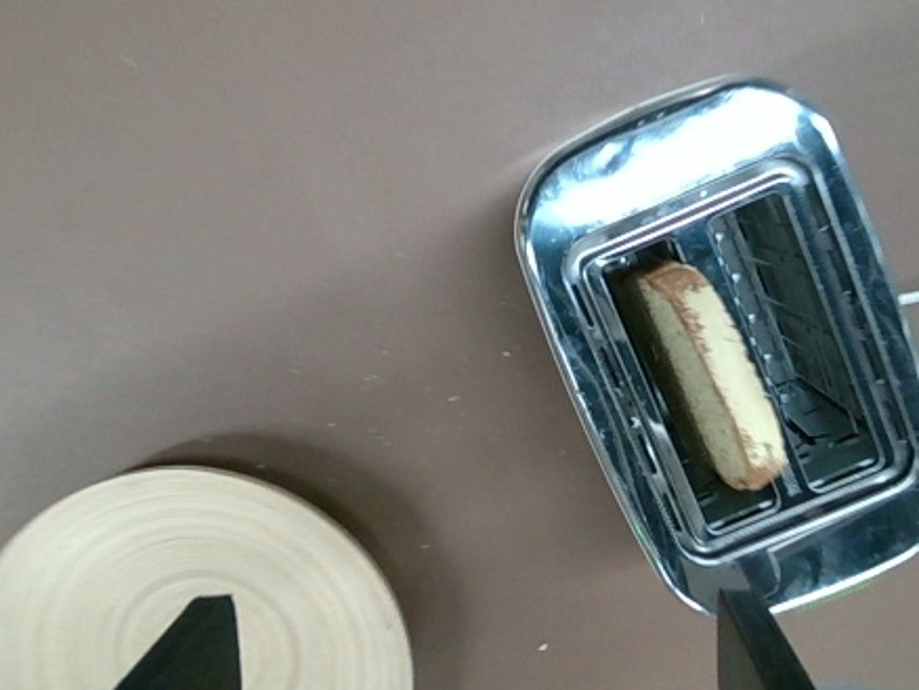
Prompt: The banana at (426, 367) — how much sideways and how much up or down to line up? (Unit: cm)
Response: This image doesn't seem to have a banana in it.

